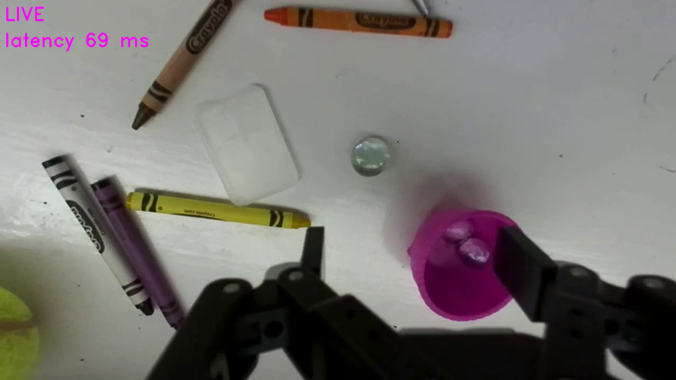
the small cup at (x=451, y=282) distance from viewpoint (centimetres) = 22.2
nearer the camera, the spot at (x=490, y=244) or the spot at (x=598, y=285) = spot at (x=598, y=285)
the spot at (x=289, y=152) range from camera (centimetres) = 20.0
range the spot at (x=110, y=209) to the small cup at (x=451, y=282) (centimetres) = 18.3
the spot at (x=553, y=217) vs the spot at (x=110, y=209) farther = spot at (x=553, y=217)
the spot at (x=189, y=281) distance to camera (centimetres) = 20.9
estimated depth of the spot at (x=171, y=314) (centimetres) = 20.6
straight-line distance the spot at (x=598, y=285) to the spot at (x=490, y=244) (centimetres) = 11.0
